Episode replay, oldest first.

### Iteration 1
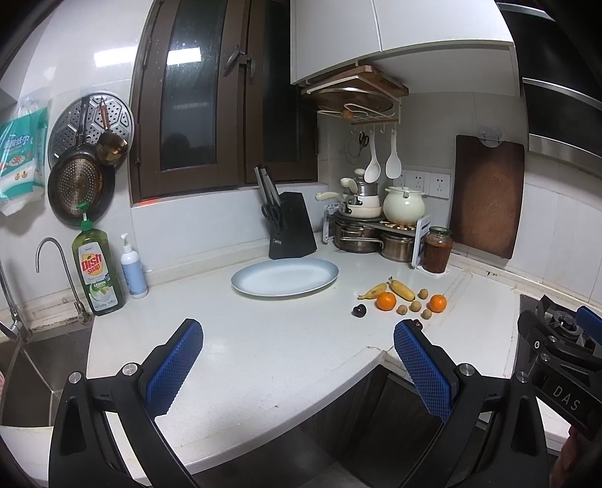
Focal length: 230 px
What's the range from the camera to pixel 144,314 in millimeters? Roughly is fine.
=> As far as I can tell, pixel 144,314 is 475 mm from the camera.
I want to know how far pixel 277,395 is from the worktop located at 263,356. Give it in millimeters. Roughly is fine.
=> The straight-line distance between pixel 277,395 and the worktop located at 263,356 is 88 mm.

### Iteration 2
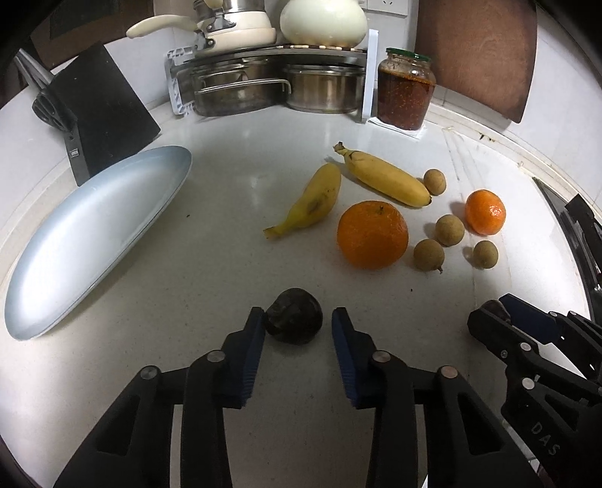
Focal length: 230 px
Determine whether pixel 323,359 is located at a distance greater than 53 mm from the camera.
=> yes
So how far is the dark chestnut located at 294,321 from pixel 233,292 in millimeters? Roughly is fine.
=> A straight line from the dark chestnut located at 294,321 to pixel 233,292 would be 53 mm long.
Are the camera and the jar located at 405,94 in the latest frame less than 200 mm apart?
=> no
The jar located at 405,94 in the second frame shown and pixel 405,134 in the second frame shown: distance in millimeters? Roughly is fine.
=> Measured point to point, the jar located at 405,94 in the second frame shown and pixel 405,134 in the second frame shown are 71 mm apart.

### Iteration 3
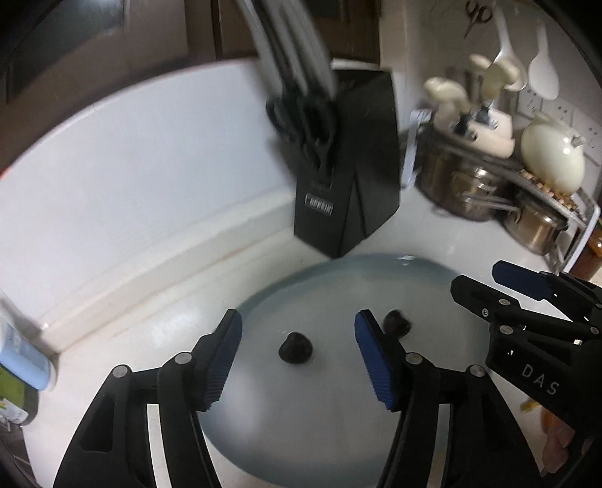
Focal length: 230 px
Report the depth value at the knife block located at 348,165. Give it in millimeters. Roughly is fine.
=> Relative to the camera, the knife block located at 348,165 sits at a depth of 216 mm.
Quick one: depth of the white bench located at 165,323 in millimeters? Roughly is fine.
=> The distance from the camera to the white bench located at 165,323 is 238 mm.
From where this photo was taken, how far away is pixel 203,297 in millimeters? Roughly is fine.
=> Relative to the camera, pixel 203,297 sits at a depth of 266 mm.

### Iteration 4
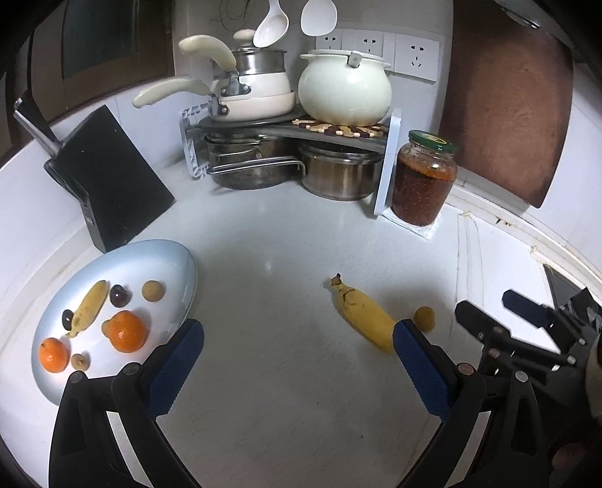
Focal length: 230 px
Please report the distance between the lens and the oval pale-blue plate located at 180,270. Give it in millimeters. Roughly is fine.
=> The distance from the camera to the oval pale-blue plate located at 180,270 is 263 mm.
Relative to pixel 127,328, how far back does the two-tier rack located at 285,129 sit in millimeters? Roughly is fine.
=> The distance from the camera to the two-tier rack located at 285,129 minus the distance to pixel 127,328 comes out to 142 mm.
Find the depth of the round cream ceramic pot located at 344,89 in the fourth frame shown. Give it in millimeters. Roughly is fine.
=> The round cream ceramic pot located at 344,89 in the fourth frame shown has a depth from the camera of 268 mm.

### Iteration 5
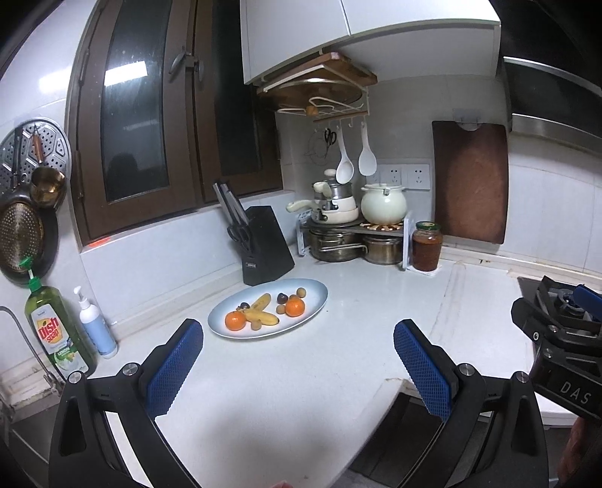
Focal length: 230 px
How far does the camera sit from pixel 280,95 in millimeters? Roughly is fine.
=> As far as I can tell, pixel 280,95 is 557 mm from the camera.
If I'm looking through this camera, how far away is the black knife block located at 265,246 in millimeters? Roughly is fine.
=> From where the picture was taken, the black knife block located at 265,246 is about 666 mm away.
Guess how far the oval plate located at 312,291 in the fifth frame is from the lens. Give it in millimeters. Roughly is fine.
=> In camera coordinates, the oval plate located at 312,291 in the fifth frame has a depth of 617 mm.
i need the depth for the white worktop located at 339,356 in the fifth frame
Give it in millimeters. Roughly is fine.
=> From where the picture was taken, the white worktop located at 339,356 in the fifth frame is about 392 mm away.
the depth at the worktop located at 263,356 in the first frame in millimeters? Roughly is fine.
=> The camera is separated from the worktop located at 263,356 in the first frame by 378 mm.
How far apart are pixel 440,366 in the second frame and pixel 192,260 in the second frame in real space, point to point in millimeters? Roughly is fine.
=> From pixel 440,366 in the second frame to pixel 192,260 in the second frame it is 181 mm.
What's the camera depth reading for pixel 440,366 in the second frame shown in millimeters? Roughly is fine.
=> Measured from the camera, pixel 440,366 in the second frame shown is 107 mm away.
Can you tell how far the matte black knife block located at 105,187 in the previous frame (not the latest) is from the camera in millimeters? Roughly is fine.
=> The picture puts the matte black knife block located at 105,187 in the previous frame (not the latest) at a depth of 244 mm.
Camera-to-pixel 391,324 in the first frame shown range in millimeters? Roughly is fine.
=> Pixel 391,324 in the first frame shown lies at roughly 456 mm from the camera.
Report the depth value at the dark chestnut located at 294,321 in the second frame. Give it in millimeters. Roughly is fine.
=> The distance from the camera to the dark chestnut located at 294,321 in the second frame is 106 mm.
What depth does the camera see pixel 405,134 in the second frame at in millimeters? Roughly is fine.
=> The picture puts pixel 405,134 in the second frame at a depth of 317 mm.
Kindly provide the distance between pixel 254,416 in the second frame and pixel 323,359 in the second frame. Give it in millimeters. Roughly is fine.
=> The distance of pixel 254,416 in the second frame from pixel 323,359 in the second frame is about 48 mm.
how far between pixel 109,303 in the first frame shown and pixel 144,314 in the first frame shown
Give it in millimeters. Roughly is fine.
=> Going straight from pixel 109,303 in the first frame shown to pixel 144,314 in the first frame shown covers 117 mm.
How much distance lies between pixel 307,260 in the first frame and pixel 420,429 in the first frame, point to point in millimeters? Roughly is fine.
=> From pixel 307,260 in the first frame to pixel 420,429 in the first frame it is 593 mm.
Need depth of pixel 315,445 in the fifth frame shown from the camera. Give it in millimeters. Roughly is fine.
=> The range from the camera to pixel 315,445 in the fifth frame shown is 227 mm.
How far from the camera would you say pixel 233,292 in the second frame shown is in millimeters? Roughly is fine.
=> Relative to the camera, pixel 233,292 in the second frame shown sits at a depth of 142 mm.
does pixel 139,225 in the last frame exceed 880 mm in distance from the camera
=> no
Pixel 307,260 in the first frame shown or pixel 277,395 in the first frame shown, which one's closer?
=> When pixel 277,395 in the first frame shown and pixel 307,260 in the first frame shown are compared by distance to the camera, the closer is pixel 277,395 in the first frame shown.
